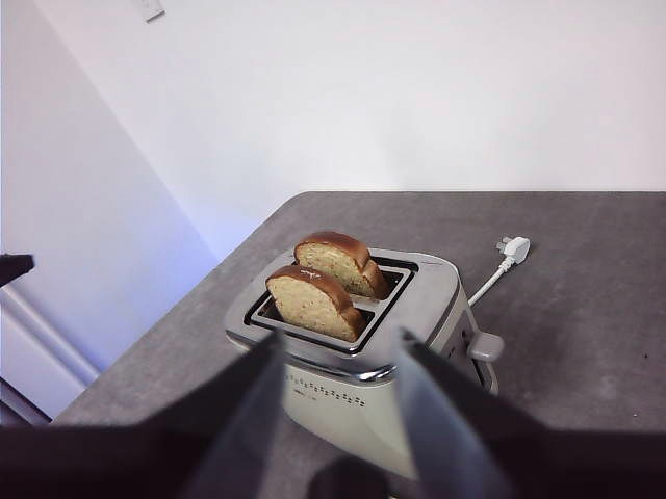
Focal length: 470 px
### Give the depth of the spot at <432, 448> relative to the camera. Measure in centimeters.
Around 9.7 centimeters

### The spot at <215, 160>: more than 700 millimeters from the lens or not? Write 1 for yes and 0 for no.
1

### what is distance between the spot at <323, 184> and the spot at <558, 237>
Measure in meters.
Around 0.581 meters

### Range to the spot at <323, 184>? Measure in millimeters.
Around 1115 millimeters

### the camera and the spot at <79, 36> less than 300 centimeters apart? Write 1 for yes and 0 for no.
1

